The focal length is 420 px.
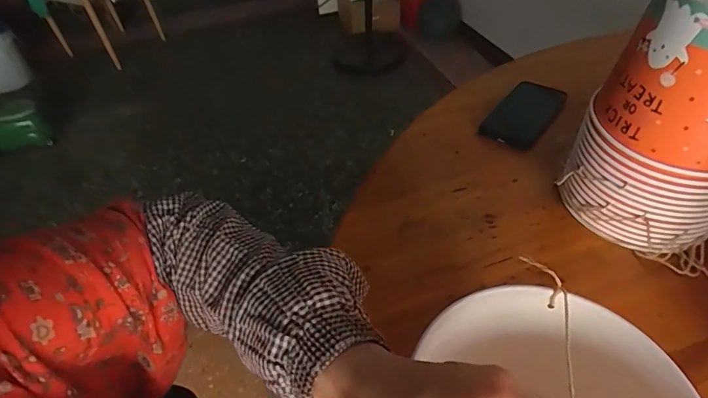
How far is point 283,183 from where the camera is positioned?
1697 mm

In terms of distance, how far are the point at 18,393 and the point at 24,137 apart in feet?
6.841

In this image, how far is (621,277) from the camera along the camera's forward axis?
1.448 feet

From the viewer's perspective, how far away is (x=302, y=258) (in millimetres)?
273

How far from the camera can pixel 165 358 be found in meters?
0.323

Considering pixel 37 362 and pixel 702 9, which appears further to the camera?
pixel 702 9

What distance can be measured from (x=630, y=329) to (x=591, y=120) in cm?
26.8

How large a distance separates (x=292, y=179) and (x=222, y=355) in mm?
729

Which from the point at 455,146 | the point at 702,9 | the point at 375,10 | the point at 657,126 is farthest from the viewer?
the point at 375,10

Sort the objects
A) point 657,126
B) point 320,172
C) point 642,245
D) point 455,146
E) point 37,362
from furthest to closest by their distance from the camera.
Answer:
point 320,172 > point 455,146 > point 642,245 > point 657,126 > point 37,362

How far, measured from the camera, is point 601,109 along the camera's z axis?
44.1 cm

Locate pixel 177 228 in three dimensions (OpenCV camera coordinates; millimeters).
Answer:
(-130, 22, 313)

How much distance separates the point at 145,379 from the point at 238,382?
0.887 metres

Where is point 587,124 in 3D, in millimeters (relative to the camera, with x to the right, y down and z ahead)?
(258, -83, 467)

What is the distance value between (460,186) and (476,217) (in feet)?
0.176

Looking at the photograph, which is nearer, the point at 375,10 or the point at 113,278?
the point at 113,278

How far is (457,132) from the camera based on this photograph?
0.637 metres

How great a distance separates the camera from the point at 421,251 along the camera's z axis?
0.486 meters

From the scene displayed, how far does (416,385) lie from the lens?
0.602ft

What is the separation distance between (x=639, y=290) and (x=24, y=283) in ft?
1.680

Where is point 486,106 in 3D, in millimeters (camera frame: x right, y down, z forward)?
(212, -148, 679)

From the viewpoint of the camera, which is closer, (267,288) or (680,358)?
(267,288)

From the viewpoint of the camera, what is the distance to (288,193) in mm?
1697
